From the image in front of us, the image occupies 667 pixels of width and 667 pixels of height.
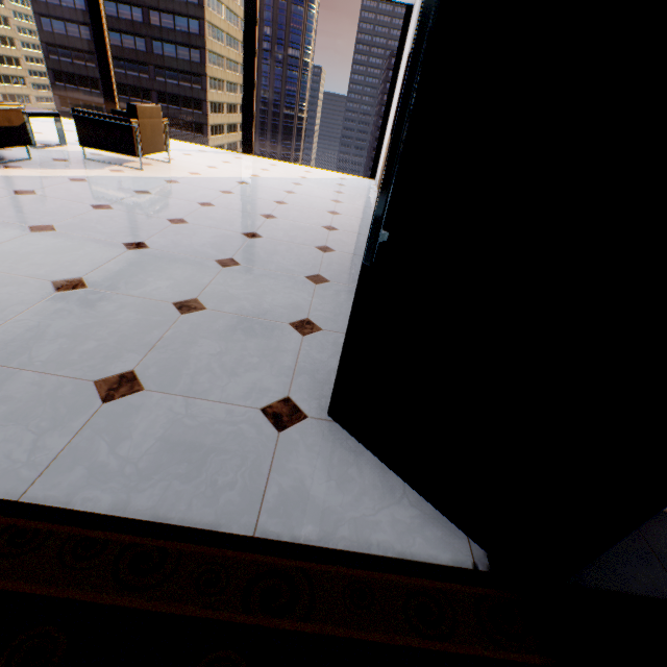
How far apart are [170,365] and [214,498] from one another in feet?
2.50

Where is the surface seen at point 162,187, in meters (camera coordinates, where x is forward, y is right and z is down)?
(4.27, -2.19, -1.87)

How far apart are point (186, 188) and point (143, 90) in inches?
2795

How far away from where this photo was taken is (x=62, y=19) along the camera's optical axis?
5147 cm

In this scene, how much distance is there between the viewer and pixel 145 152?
15.8 ft

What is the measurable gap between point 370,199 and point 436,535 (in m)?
5.59

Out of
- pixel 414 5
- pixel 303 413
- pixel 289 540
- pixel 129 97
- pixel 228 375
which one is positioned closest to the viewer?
pixel 289 540

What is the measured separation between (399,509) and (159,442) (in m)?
0.96

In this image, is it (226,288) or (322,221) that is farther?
(322,221)

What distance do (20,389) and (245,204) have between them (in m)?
3.42

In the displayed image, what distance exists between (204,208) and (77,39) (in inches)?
3033

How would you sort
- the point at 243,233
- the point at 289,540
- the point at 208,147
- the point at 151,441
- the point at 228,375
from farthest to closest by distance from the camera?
the point at 208,147 > the point at 243,233 > the point at 228,375 > the point at 151,441 > the point at 289,540

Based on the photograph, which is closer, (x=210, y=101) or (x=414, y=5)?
(x=414, y=5)

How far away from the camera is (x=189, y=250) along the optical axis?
2.82 meters

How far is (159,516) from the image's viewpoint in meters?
1.09

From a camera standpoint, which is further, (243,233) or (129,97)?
(129,97)

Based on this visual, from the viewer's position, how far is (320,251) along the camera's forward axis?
333 cm

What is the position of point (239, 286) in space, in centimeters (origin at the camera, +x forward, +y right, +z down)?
(246, -69, -35)

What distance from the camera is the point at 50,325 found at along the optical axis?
1.75m

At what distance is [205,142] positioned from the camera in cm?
5947

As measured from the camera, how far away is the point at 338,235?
3873 millimetres

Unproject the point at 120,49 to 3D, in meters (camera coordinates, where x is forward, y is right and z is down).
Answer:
(53.06, -33.91, -45.19)

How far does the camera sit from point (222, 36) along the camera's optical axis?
5734cm
